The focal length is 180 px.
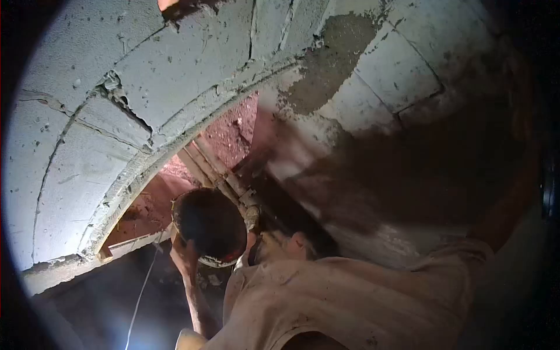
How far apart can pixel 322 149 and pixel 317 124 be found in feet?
0.53

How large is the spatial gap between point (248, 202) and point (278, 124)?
652 mm

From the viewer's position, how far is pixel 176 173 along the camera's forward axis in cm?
255.3

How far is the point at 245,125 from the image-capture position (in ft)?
9.43

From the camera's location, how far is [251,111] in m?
2.88

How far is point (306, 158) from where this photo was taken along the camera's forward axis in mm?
1150

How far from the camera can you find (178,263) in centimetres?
36.7

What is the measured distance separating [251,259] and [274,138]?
95.3 centimetres

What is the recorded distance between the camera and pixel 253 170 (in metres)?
1.72

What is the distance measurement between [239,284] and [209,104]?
467mm

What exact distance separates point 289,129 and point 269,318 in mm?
935

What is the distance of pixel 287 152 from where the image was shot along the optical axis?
129.2cm

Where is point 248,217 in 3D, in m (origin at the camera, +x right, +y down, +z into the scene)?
(-0.243, 0.296, 1.339)

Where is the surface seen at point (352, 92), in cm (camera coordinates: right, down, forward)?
(22.7, -27.0, 48.6)

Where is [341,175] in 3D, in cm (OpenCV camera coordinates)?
(34.2, -1.7, 96.3)

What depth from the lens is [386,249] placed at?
1177 mm

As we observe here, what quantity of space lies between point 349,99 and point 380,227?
2.868 ft

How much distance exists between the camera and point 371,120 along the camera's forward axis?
0.52m
